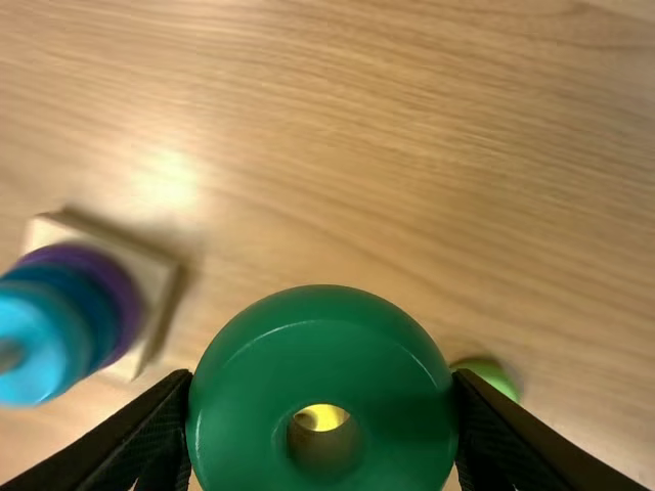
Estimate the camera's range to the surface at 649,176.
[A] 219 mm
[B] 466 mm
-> A
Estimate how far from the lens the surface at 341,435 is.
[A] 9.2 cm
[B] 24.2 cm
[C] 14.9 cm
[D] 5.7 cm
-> A
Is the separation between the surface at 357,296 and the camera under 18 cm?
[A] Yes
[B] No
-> A
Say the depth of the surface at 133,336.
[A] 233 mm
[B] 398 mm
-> A
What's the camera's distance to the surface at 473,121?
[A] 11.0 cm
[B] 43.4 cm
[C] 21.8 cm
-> C
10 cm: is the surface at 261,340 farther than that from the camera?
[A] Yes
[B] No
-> B
